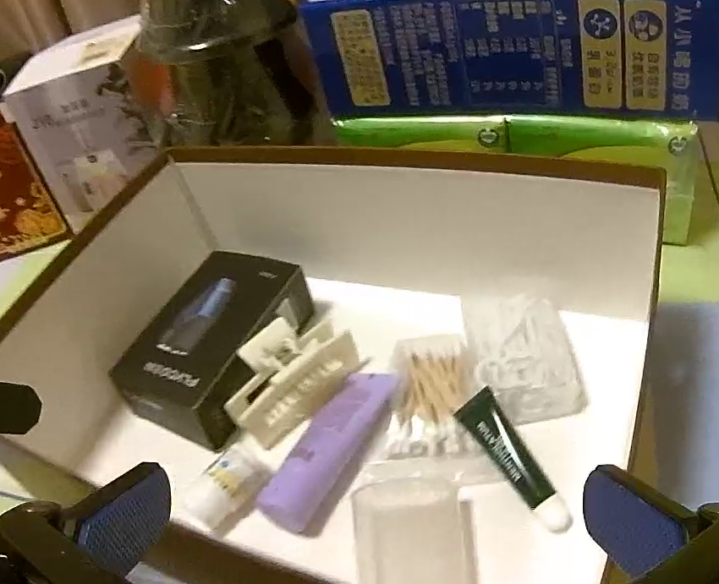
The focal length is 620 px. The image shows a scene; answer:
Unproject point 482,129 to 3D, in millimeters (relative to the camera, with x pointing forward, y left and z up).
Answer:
(424, -85, 113)

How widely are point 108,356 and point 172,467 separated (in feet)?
0.311

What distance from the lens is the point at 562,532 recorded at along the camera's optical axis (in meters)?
0.293

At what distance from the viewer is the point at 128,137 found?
50.4cm

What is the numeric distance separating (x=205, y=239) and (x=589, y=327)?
298 mm

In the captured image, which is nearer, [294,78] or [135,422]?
[135,422]

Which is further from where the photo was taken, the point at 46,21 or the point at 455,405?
the point at 46,21

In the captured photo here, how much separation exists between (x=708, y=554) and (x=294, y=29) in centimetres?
44.6

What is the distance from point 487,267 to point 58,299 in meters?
0.276

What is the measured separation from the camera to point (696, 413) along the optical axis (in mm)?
323

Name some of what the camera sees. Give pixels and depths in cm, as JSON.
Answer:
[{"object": "green tube", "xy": [505, 451], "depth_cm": 31.1}]

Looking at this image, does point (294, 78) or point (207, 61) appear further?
point (294, 78)

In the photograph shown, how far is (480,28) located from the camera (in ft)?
1.235

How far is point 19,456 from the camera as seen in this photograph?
0.882 ft

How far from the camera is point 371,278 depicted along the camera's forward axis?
45.2 centimetres

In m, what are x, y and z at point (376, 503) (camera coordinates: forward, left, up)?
(0.331, -0.009, -0.114)

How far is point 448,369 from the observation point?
0.364 metres

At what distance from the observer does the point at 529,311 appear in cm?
37.4
